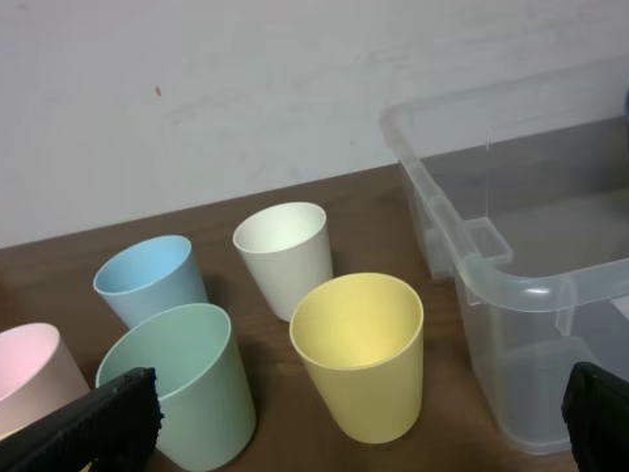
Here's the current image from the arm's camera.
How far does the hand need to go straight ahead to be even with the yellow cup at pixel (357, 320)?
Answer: 6.2 inches
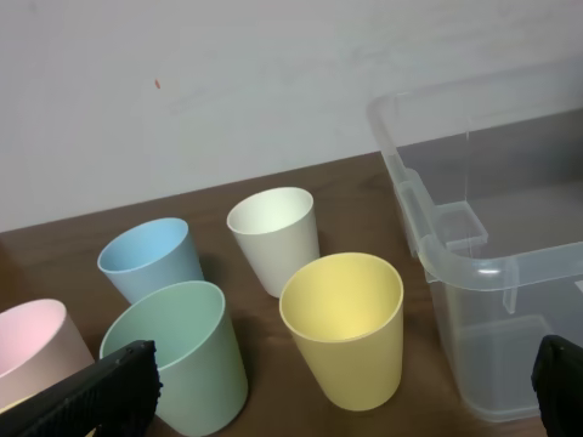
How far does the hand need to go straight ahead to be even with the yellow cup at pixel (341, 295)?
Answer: 6.2 inches
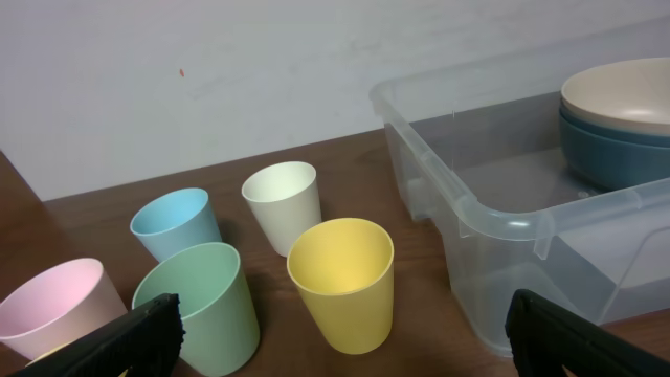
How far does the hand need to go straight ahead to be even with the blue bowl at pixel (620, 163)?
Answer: 8.5 inches
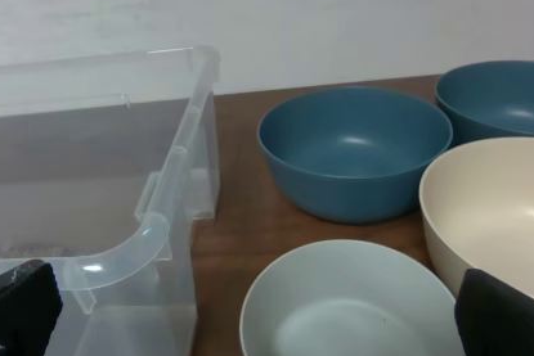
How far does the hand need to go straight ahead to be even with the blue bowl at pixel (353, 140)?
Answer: 13.3 inches
